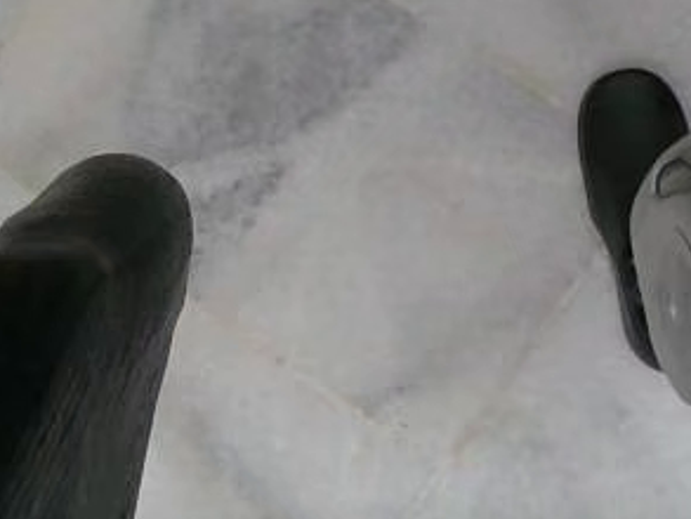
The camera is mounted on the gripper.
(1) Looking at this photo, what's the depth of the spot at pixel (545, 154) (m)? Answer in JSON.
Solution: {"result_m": 0.583}
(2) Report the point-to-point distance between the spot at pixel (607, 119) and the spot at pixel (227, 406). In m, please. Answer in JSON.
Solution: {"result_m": 0.317}
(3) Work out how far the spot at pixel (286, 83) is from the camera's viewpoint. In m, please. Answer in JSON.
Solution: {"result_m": 0.610}
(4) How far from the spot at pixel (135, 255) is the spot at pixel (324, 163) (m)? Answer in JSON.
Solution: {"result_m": 0.534}
